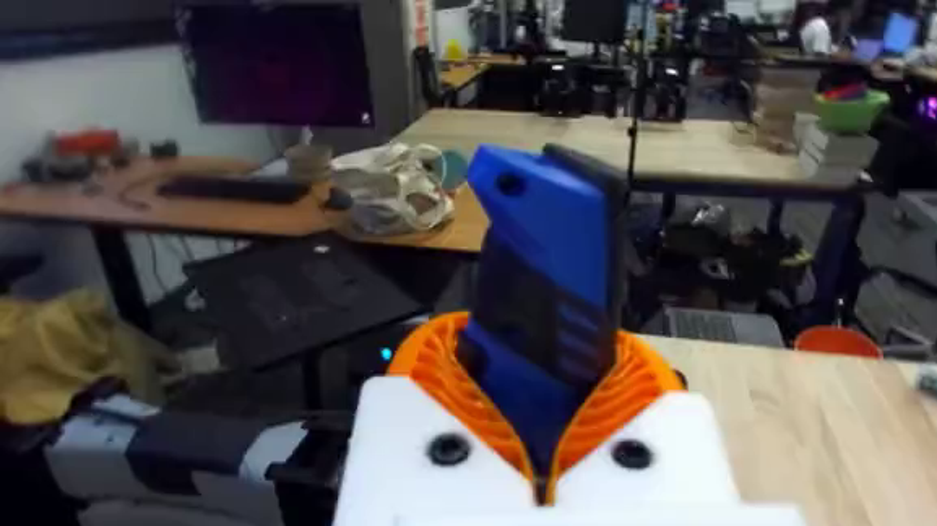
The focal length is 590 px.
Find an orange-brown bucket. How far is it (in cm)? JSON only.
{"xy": [824, 340], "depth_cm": 114.6}
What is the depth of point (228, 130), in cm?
249.4
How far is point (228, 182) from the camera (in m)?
1.65
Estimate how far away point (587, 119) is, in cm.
270.1
